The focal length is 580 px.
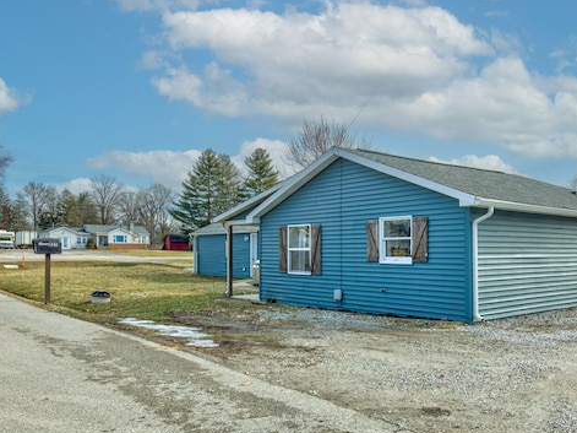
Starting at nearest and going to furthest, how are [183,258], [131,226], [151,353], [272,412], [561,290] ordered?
[272,412]
[151,353]
[561,290]
[183,258]
[131,226]

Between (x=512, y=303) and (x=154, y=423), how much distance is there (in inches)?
350

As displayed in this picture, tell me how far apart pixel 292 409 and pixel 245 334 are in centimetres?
456

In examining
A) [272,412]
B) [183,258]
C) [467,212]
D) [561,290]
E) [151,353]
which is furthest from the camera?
[183,258]

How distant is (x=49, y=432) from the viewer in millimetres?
4499

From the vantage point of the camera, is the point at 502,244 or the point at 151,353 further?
the point at 502,244

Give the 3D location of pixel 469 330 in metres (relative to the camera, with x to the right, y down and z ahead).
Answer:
(3.14, 1.98, 9.85)

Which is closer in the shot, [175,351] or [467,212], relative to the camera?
[175,351]

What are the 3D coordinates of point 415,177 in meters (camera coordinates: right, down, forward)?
(2.53, -0.78, 11.34)

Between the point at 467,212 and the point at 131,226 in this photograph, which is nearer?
the point at 467,212

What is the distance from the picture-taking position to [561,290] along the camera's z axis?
12962 millimetres

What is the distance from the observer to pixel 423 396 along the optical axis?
5593mm

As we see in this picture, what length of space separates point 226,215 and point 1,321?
276 inches

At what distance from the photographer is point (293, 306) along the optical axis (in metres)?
14.3

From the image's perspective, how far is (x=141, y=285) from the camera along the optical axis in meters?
20.6

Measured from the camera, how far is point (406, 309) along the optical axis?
1176 cm

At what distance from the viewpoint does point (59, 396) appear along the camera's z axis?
219 inches

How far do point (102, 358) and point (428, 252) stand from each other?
258 inches

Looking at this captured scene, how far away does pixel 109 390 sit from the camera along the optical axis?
580 centimetres

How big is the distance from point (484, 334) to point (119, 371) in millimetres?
5894

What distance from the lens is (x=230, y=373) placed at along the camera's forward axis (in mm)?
6582

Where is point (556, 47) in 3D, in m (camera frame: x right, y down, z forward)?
(6.56, -4.14, 13.86)

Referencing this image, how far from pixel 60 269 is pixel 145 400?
2798 cm
